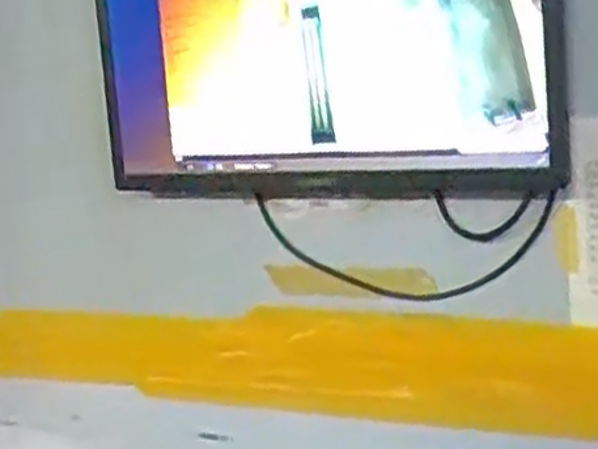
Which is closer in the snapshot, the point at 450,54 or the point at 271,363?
the point at 450,54

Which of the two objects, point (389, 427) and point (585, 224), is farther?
point (389, 427)

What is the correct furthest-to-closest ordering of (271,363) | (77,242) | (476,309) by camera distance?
(77,242)
(271,363)
(476,309)

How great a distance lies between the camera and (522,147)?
32.86 inches

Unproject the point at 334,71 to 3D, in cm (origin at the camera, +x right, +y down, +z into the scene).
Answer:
(3.5, -15.1, 91.4)

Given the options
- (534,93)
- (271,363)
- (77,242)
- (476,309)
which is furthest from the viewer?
(77,242)

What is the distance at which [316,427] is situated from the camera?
1.02 m

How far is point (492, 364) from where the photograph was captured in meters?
0.92

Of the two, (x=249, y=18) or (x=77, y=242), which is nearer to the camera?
(x=249, y=18)

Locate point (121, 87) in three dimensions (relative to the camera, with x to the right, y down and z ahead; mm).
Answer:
(-207, -160, 1094)

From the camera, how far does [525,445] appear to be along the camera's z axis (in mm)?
908

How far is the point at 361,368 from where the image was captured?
0.99 metres

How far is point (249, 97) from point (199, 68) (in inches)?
2.99

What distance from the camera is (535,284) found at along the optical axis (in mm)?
886

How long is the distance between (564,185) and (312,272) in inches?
11.37

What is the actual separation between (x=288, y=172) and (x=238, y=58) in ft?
0.42

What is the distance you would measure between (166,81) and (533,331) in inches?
18.28

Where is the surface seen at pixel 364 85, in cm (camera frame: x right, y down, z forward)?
(6.3, -13.4, 89.2)

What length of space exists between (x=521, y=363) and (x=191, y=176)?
1.308 feet

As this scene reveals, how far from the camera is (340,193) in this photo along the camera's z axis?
956mm

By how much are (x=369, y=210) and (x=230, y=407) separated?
29.2 cm

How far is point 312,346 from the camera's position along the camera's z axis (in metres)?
1.01

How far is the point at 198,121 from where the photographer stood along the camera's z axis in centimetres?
100.3
